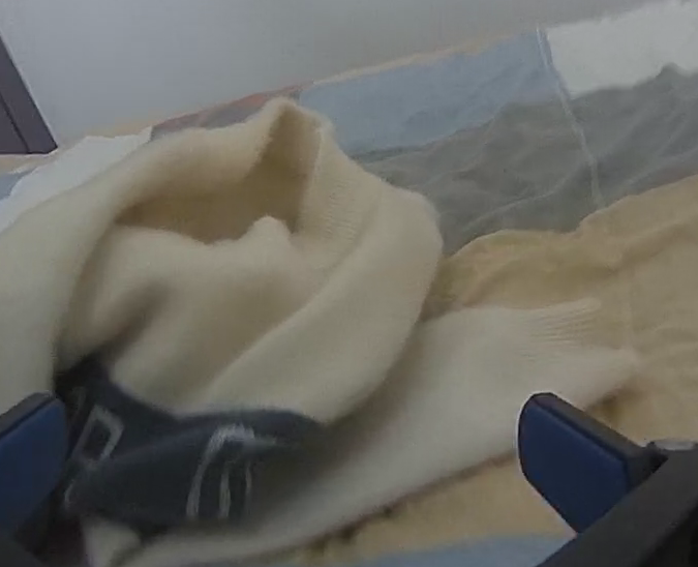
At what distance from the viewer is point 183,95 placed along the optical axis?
4.295ft

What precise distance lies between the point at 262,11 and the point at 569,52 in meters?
0.690

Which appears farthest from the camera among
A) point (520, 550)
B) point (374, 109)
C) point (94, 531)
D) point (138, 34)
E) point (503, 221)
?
point (138, 34)

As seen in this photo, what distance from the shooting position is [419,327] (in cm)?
41.3

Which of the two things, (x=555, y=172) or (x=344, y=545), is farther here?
(x=555, y=172)

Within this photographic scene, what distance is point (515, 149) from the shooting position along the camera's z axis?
559 mm

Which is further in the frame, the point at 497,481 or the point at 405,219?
the point at 405,219

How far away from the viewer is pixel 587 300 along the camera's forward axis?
40.5 centimetres

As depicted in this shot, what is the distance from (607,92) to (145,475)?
0.455m

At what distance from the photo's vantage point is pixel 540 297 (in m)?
0.427

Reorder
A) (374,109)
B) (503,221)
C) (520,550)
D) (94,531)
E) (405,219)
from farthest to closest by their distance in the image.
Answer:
(374,109) > (503,221) > (405,219) > (94,531) > (520,550)

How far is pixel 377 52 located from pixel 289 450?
98.7cm

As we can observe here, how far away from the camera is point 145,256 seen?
372 millimetres

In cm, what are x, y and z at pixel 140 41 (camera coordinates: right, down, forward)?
(-36.3, -42.0, 125.1)

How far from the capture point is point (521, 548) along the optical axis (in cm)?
31.4

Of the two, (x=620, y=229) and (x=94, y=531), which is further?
(x=620, y=229)

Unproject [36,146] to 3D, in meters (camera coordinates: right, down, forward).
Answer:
(-0.611, -0.264, 1.393)

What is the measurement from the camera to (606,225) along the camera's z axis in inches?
18.22

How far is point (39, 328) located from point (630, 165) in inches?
15.31

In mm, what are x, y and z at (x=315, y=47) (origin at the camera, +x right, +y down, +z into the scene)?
(-53, -395, 1236)

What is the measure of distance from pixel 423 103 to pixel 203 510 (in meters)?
0.431

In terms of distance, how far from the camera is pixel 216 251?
0.385 m

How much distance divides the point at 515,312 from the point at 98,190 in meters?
0.230
